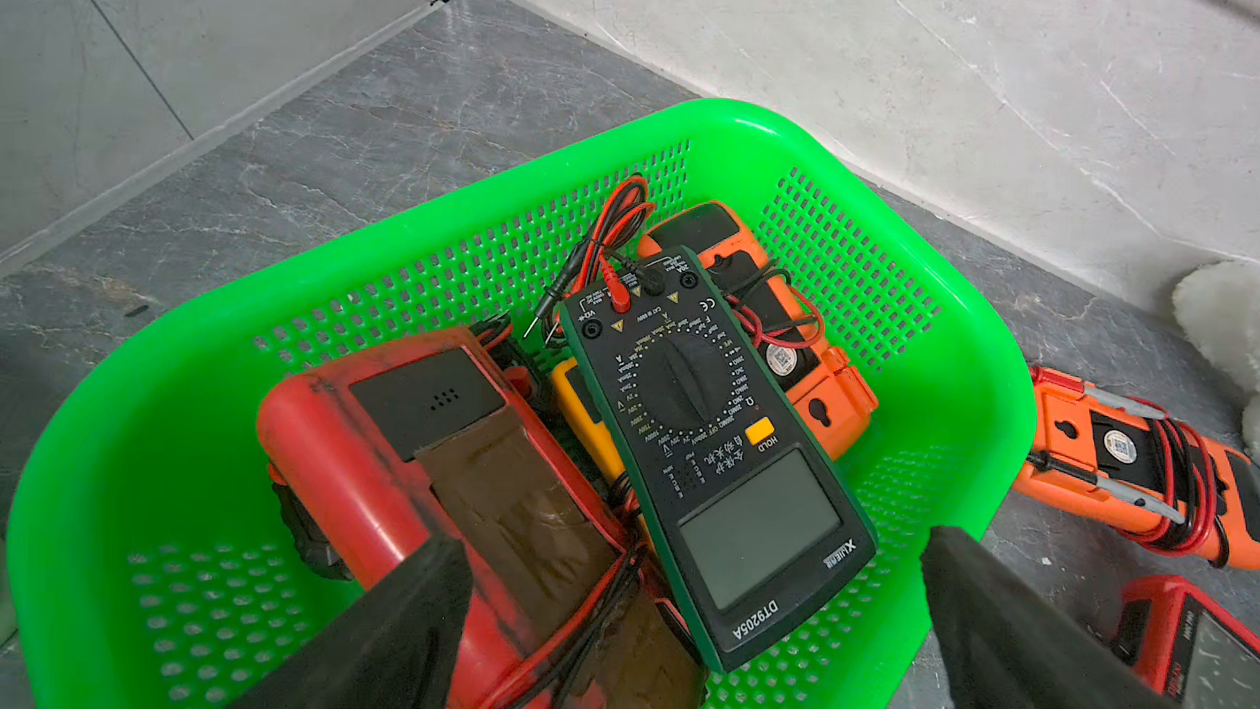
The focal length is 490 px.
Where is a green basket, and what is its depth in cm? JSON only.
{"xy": [167, 593], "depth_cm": 16.0}
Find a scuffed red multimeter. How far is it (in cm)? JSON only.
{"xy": [1188, 647], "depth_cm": 24.2}
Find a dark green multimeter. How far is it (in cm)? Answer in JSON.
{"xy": [762, 532], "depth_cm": 20.7}
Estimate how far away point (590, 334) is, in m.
0.241
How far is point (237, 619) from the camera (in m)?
0.177
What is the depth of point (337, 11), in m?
0.455
